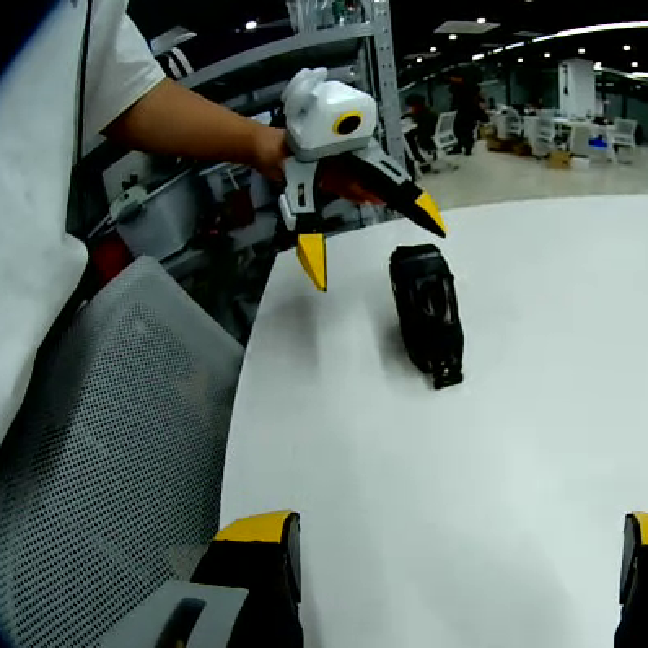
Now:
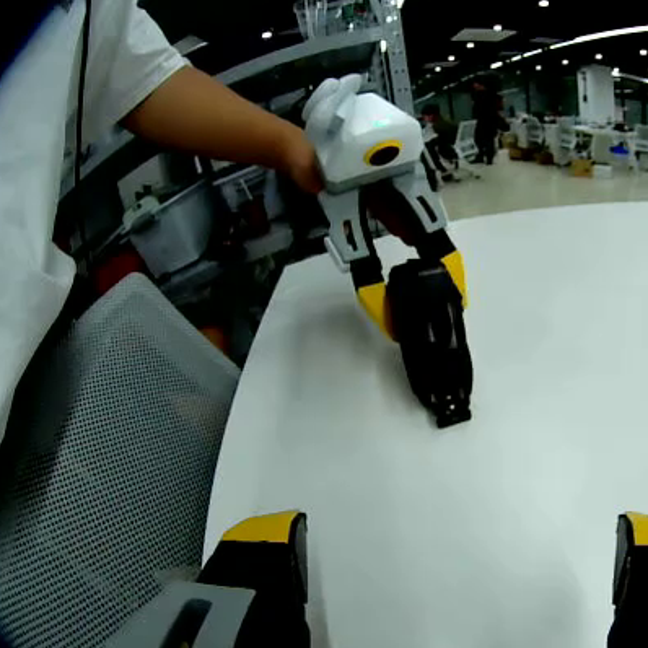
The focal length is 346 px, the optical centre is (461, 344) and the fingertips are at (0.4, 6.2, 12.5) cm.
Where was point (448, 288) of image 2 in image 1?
[443, 270]
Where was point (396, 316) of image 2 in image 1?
[398, 293]
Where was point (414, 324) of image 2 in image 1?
[413, 300]
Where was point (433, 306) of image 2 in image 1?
[432, 285]
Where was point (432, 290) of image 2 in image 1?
[429, 271]
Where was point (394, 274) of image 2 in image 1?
[396, 256]
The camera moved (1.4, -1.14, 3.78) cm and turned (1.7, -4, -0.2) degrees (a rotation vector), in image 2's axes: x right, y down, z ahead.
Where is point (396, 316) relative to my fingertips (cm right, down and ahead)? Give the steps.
Match in image 1: (398, 293)
Lens distortion: small
Without the rotation = (398, 293) rotated by (-1.7, 4, 0.2) degrees = (423, 304)
Shift in x = 423 - 396 = 27 px
Pixels from centre = 423 - 461 = -38 px
Depth = (focal length * move right - pixels from centre * move ahead) / shift = (346 * 1.4 - (-38) * 3.78) / 27 = (484.4 - (-143.64)) / 27 = 628.04 / 27 = 23.3 cm
Right of the camera = (x - centre x) * depth / focal length = (396 - 461) * 23.3 / 346 = -4.4 cm
Down from the camera = (y - centre y) * depth / focal length = (316 - 344) * 23.3 / 346 = -1.9 cm
From the fingertips = (right, down, depth) - fingertips = (-4.4, -1.9, 23.3) - (0.4, 6.2, 12.5) = (-4.8, -8.1, 10.8) cm
Between the fingers? no
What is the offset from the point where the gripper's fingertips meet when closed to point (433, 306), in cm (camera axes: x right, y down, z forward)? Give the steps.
Match in image 1: (432, 285)
Lens distortion: small
Without the rotation = (432, 285) rotated by (-1.7, 4, 0.2) degrees = (456, 296)
Shift in x = 456 - 433 = 23 px
Pixels from centre = 456 - 461 = -5 px
Depth = (focal length * move right - pixels from centre * move ahead) / shift = (346 * 1.4 - (-5) * 3.78) / 23 = (484.4 - (-18.9)) / 23 = 503.3 / 23 = 21.9 cm
Right of the camera = (x - centre x) * depth / focal length = (433 - 461) * 21.9 / 346 = -1.8 cm
Down from the camera = (y - centre y) * depth / focal length = (306 - 344) * 21.9 / 346 = -2.4 cm
From the fingertips = (right, down, depth) - fingertips = (-1.8, -2.4, 21.9) - (0.4, 6.2, 12.5) = (-2.2, -8.6, 9.4) cm
Between the fingers? no
